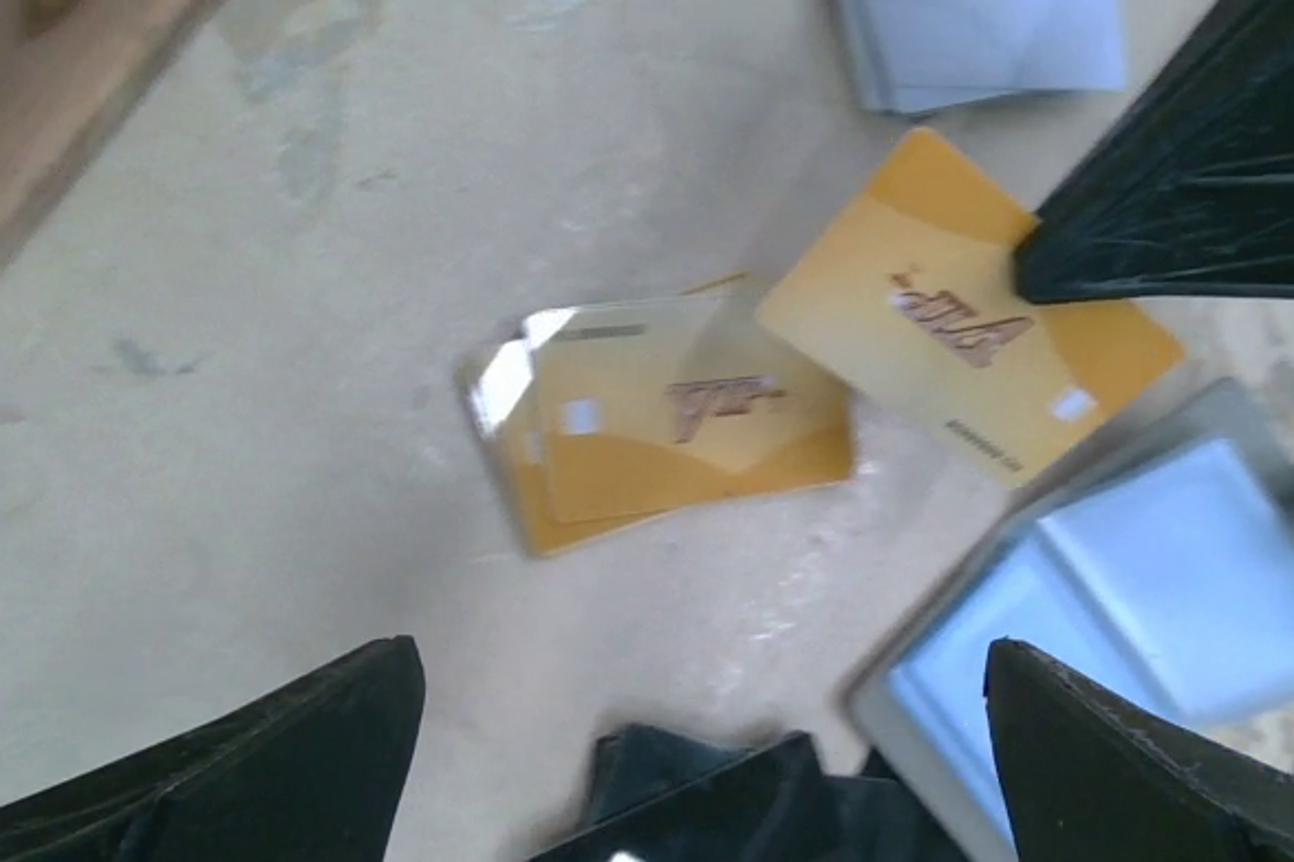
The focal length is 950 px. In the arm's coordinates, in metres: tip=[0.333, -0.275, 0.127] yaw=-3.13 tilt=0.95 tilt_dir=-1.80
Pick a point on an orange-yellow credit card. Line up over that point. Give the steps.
Orange-yellow credit card: at (691, 413)
Going straight down, the gripper lands at: (581, 620)
Gap right in the picture: about 0.027 m
Gap up in the picture: about 0.056 m
Picture right, in the arm's axes = (cos(yaw), sin(yaw)) = (cos(-3.13), sin(-3.13)) = (-1.000, -0.012)
Picture up, in the arm's axes = (-sin(yaw), cos(yaw)) = (0.012, -1.000)
Move = gap right * picture right + gap up * picture up = 0.027 * (-1.000, -0.012) + 0.056 * (0.012, -1.000) = (-0.026, -0.056) m
Target = tip + move = (0.333, -0.275) + (-0.026, -0.056) = (0.307, -0.331) m
Length of the move = sqrt((-0.026)^2 + (-0.056)^2) = 0.062 m
Lined up before moving (within 0.02 m)? 0.062 >= 0.02, so no
